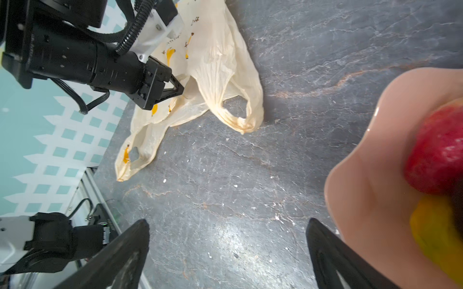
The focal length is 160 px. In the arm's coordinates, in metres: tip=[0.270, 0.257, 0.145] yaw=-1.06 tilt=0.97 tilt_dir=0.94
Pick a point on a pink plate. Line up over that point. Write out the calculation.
Pink plate: pixel (363, 187)
Where the gripper would land: (284, 221)
Offset right in the image ≈ 0.082 m
Offset up in the image ≈ 0.030 m
Image right, in the arm's axes = (cos(yaw), sin(yaw)) = (cos(-1.06), sin(-1.06)) = (0.489, -0.872)
Image up, in the arm's axes = (-sin(yaw), cos(yaw)) = (0.872, 0.489)
Move = offset right × image right + offset up × image up = 0.082 × (0.489, -0.872) + 0.030 × (0.872, 0.489) = (0.066, -0.057) m
Goal = tip + move = (0.270, 0.257) + (0.066, -0.057) = (0.336, 0.200) m
Length of the move = √(0.066² + (-0.057)²) = 0.087 m
Already lined up (within 0.02 m)? 0.087 ≥ 0.02, so no
